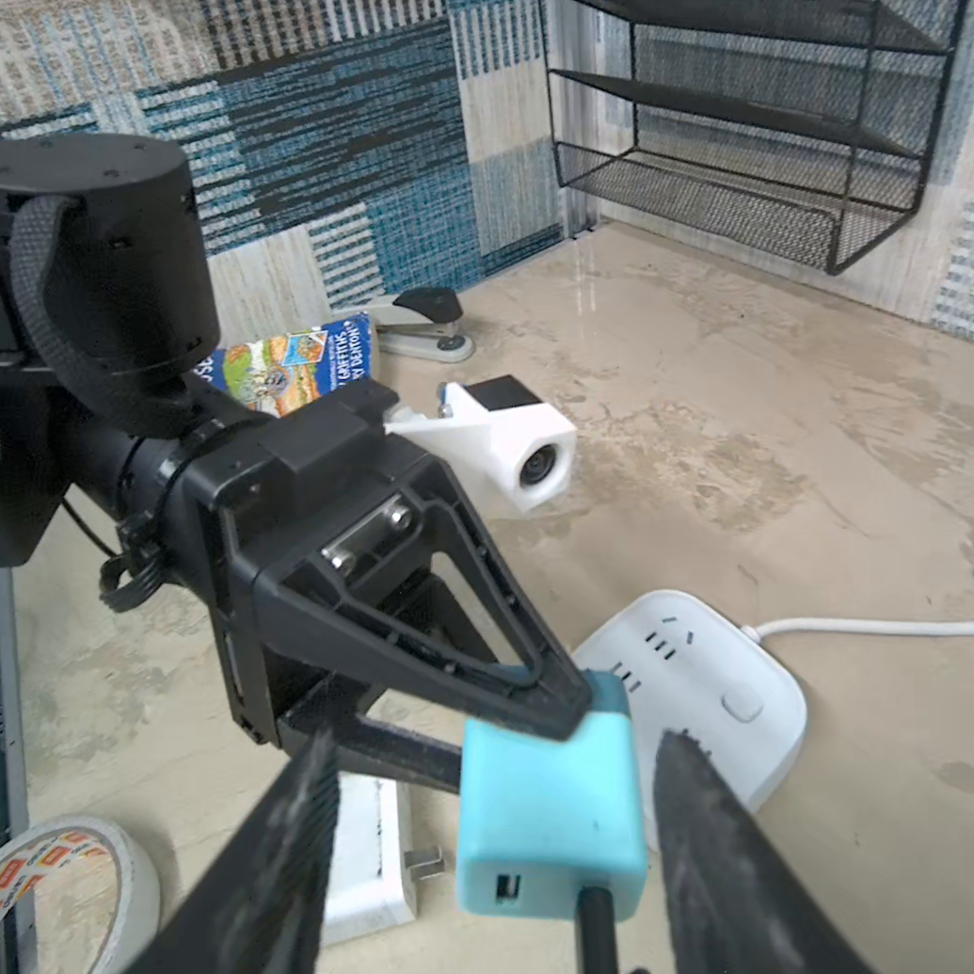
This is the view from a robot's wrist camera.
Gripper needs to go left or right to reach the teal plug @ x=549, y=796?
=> right
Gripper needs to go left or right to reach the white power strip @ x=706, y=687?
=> right
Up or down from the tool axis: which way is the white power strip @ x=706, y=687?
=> down
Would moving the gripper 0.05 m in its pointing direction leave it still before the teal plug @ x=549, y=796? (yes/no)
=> No
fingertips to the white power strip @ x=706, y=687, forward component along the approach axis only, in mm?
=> 154
